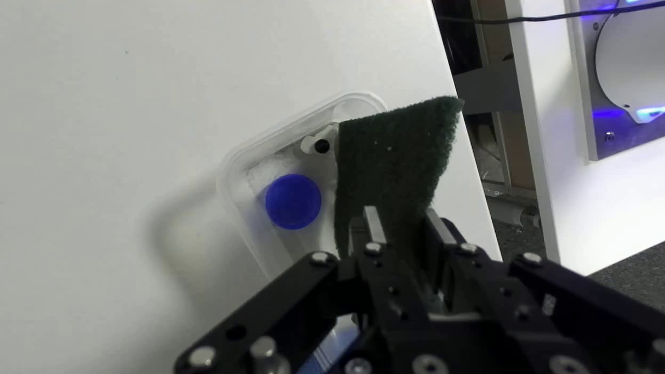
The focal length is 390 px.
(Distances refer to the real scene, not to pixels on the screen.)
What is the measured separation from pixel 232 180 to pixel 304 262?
0.529 feet

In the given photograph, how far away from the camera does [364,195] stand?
19.6 centimetres

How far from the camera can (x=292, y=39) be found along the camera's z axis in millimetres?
268

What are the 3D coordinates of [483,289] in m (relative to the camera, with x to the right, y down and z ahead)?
(0.039, 0.027, 0.101)

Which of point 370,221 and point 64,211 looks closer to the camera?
point 370,221

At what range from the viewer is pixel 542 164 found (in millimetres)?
526

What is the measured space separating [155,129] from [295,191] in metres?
0.099

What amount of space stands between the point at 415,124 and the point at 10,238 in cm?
25.3

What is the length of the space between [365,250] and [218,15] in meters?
0.201

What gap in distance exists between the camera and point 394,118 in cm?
16.5

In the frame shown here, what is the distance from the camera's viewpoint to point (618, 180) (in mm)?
559

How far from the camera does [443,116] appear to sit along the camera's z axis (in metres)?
0.141

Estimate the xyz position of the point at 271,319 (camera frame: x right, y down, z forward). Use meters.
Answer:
(-0.015, 0.032, 0.095)

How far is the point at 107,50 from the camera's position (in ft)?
0.794

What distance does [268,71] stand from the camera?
26.6cm

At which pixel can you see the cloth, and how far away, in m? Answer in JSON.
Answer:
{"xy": [391, 155], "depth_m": 0.170}

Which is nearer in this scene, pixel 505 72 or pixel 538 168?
pixel 538 168

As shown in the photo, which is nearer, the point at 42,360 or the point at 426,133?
the point at 426,133

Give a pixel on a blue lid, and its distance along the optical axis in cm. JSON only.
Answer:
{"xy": [294, 201], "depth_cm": 26.9}
